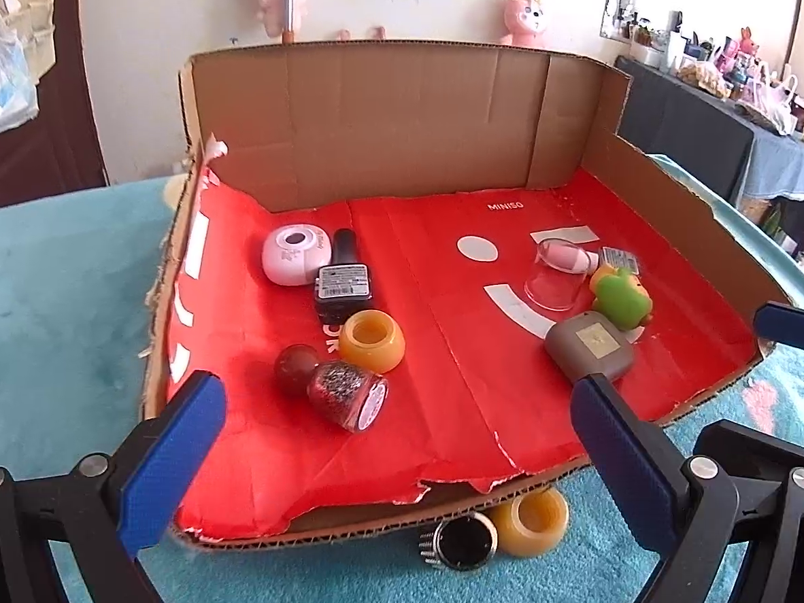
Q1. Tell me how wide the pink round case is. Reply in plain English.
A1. Just about 1.8 inches.

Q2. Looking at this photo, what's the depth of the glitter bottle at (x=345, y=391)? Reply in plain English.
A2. I'd say 7.2 inches.

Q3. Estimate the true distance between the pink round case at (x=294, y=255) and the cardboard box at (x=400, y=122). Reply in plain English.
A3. About 5.5 inches.

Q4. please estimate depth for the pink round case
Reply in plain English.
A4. I'd estimate 10.2 inches.

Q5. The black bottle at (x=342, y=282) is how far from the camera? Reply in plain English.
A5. I'd say 9.7 inches.

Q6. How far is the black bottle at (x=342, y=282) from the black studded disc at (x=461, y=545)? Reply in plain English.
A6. It comes to 6.3 inches.

